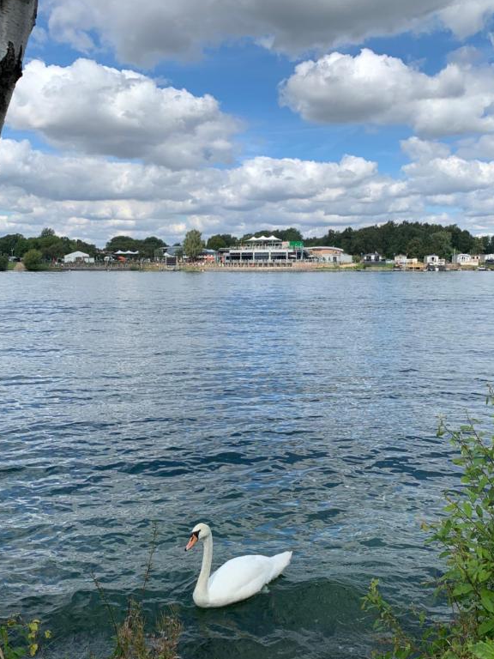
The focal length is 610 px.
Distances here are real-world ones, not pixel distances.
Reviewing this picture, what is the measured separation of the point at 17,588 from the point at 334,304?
67.4 m

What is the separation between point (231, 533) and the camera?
10498 mm

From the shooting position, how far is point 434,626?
7.26 meters

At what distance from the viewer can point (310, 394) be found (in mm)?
22043

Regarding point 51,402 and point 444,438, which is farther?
point 51,402

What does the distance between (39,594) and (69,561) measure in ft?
3.30

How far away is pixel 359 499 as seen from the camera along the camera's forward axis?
11838 mm

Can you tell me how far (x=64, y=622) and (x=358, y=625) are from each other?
3.77 m

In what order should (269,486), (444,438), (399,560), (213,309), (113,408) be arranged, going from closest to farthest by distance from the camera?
(399,560)
(269,486)
(444,438)
(113,408)
(213,309)

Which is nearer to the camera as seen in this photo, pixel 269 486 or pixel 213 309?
pixel 269 486

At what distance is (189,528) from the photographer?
10.5 meters

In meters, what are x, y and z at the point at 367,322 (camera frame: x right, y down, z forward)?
(9.75, -0.57, 49.78)

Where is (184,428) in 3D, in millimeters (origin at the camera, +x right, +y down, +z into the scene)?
(-1753, 2796, 17196)

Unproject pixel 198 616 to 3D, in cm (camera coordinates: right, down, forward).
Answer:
(-65, 383, 805)

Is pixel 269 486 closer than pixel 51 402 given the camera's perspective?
Yes

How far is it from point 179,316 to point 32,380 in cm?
3094

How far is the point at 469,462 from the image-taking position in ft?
21.1

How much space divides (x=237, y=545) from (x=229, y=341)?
27.3 metres

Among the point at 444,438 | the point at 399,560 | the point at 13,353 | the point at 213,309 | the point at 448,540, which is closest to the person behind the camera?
the point at 448,540

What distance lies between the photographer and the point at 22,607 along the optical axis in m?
7.96

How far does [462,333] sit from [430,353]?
34.4ft

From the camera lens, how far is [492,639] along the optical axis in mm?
4306

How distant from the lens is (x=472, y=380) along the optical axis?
964 inches
